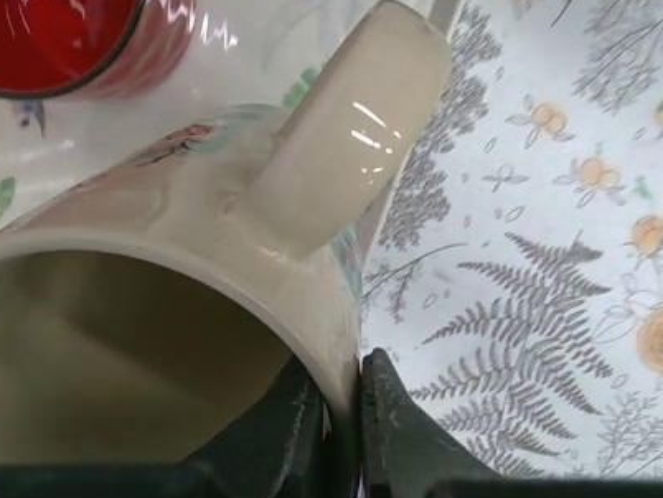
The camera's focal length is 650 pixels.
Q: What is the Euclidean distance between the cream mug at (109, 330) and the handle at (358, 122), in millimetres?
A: 107mm.
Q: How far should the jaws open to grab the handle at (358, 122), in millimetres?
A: 19mm.
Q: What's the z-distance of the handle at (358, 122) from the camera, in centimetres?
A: 10.6cm.
